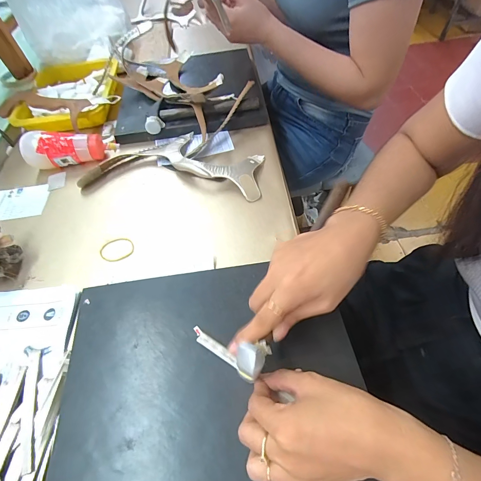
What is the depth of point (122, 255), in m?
0.423
